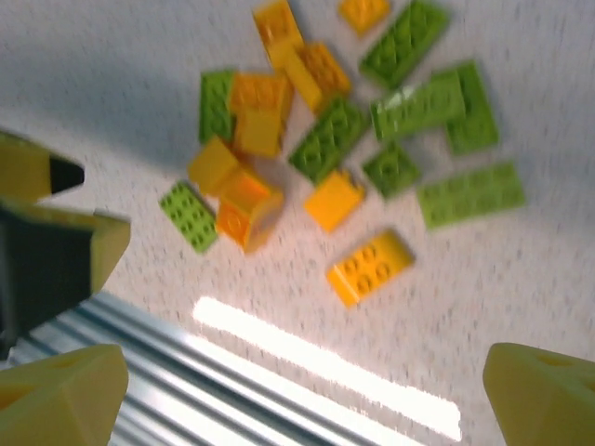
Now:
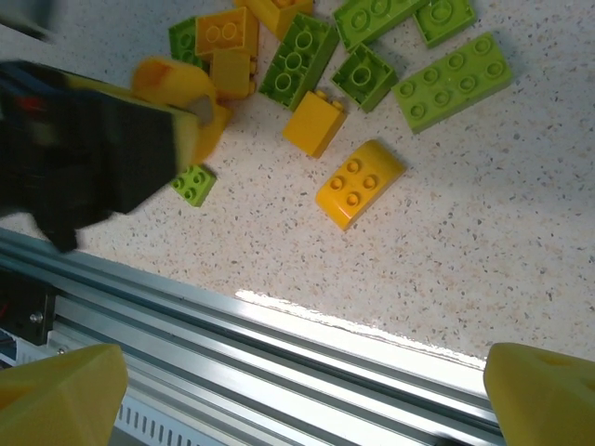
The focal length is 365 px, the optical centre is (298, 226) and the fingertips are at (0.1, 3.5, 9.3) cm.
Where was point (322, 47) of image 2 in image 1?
[354, 132]
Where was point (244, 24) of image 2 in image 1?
[281, 91]
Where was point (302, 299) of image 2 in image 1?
[291, 361]
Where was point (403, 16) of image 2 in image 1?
[436, 123]
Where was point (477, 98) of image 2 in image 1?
[490, 212]
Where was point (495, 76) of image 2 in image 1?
[509, 200]
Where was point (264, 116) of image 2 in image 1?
[285, 181]
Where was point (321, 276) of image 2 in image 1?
[317, 344]
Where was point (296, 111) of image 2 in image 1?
[319, 186]
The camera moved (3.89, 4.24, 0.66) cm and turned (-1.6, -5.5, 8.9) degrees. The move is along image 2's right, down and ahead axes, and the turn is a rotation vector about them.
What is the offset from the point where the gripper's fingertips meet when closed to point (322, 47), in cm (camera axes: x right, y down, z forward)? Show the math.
Same point in image 1: (354, 132)
Lens distortion: small
With the camera's turn undone = (354, 132) rotated by (1.6, 5.5, -8.9) degrees = (374, 109)
Shift in y = 109 - 47 = 62 px
Pixels from centre = 109 - 226 = -117 px
Depth = (focal length × move down - pixels from centre × move ahead) / shift = (365 × 4.24 - (-117) × 0.66) / 62 = (1547.6 - (-77.22)) / 62 = 1624.82 / 62 = 26.2 cm
Right of the camera = (x - centre x) × depth / focal length = (322 - 298) × 26.2 / 365 = 1.7 cm
Down from the camera = (y - centre y) × depth / focal length = (47 - 226) × 26.2 / 365 = -12.8 cm
Offset = (right, down, depth) - fingertips = (1.7, -12.8, 26.2) - (0.1, 3.5, 9.3) = (1.6, -16.3, 16.9) cm
If I closed now, would that point be between the fingertips? no
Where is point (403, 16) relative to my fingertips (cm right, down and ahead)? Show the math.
Same point in image 1: (436, 123)
Lens distortion: small
With the camera's turn undone = (436, 123) rotated by (1.6, 5.5, -8.9) degrees = (459, 84)
Shift in y = 84 - 16 = 68 px
Pixels from centre = 84 - 226 = -142 px
Depth = (focal length × move down - pixels from centre × move ahead) / shift = (365 × 4.24 - (-142) × 0.66) / 68 = (1547.6 - (-93.72)) / 68 = 1641.32 / 68 = 24.1 cm
Right of the camera ≈ 7.0 cm
Down from the camera ≈ -14.1 cm
Offset = (right, down, depth) - fingertips = (7.0, -14.1, 24.1) - (0.1, 3.5, 9.3) = (6.9, -17.6, 14.8) cm
If I closed now, would that point be between the fingertips? no
